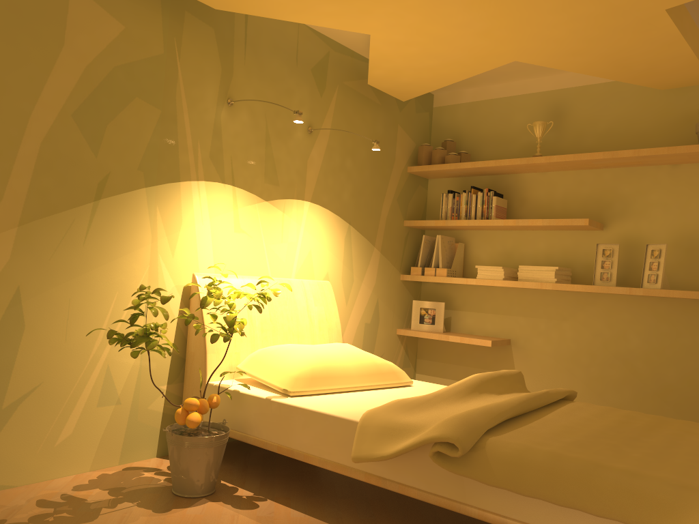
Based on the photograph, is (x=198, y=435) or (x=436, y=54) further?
(x=436, y=54)

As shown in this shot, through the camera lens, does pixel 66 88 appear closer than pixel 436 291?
Yes

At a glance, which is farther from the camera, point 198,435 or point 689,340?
point 689,340

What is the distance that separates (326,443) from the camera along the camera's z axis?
2354 mm

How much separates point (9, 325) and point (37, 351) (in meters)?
0.15

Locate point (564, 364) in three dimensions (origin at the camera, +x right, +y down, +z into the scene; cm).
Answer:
(141, 67, 397)

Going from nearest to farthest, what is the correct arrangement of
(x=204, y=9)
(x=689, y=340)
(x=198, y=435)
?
(x=198, y=435), (x=204, y=9), (x=689, y=340)

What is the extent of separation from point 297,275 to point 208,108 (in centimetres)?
110

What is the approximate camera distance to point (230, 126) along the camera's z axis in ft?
10.4

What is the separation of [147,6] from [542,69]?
2.55m

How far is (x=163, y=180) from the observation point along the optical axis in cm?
287

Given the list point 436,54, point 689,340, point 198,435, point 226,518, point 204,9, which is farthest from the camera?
point 689,340

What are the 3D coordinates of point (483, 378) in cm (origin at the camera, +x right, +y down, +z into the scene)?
(62, 54, 279)

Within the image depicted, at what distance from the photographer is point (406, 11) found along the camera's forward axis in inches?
109

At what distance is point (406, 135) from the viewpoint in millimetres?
4454

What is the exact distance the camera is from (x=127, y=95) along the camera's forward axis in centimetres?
271

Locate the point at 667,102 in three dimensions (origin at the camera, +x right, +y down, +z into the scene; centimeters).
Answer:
(194, -97, 368)

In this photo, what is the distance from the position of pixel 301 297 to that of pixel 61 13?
1819 mm

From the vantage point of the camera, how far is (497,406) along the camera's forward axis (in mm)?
2175

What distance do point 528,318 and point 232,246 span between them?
6.95ft

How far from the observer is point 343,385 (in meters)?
2.81

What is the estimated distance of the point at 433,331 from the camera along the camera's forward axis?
4.37 metres

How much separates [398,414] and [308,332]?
1298 mm
